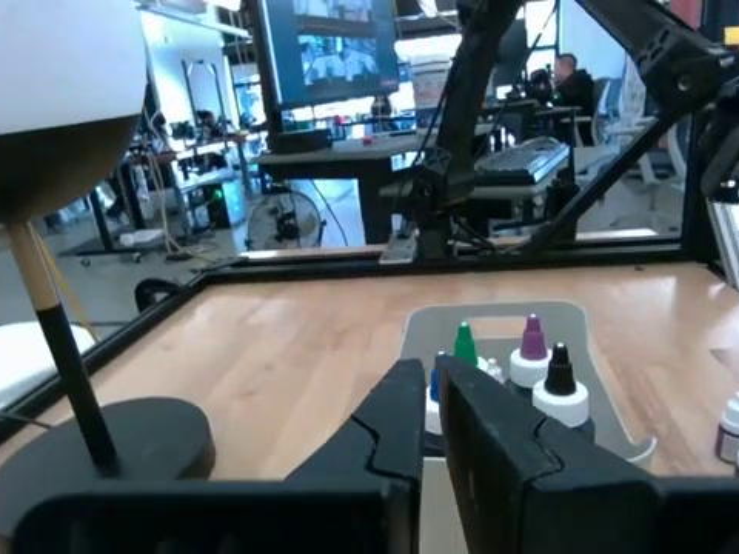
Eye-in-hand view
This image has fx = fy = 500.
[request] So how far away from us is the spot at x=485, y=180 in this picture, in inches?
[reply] 38.5 inches.
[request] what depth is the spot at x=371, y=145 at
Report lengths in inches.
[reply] 49.3 inches.
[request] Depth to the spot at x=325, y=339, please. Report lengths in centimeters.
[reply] 57.7 centimeters.
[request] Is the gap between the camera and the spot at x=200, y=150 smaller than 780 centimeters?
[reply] Yep.
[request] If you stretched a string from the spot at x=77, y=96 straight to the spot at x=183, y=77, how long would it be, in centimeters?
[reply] 465.8 centimeters.
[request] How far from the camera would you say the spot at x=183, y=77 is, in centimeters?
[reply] 435.2 centimeters.
